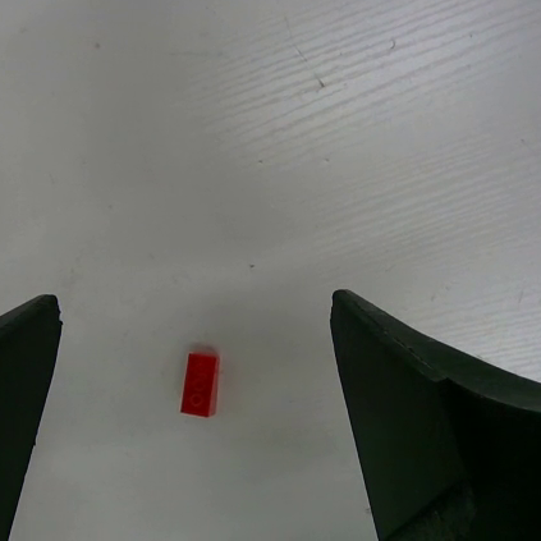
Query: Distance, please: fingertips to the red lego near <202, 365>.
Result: Roughly 135 mm
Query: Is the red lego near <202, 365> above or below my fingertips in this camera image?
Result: Below
